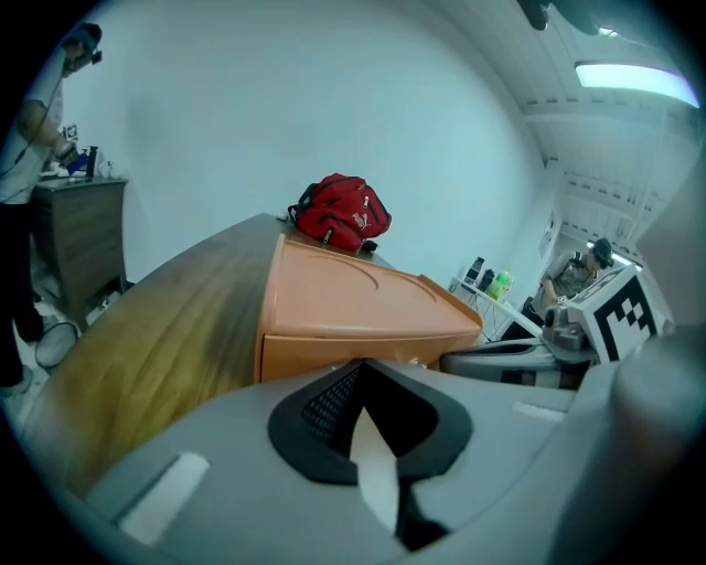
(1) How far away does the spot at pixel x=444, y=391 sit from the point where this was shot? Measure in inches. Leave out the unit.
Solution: 2.5
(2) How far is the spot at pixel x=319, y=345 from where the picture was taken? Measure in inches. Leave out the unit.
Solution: 3.6
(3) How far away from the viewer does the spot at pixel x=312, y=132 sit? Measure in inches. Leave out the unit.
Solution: 23.7
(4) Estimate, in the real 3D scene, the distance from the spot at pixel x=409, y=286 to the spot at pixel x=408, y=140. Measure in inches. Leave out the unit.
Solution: 38.3
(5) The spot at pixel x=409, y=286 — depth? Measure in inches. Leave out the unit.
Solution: 8.1
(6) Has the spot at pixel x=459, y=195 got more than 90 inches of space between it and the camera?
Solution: No
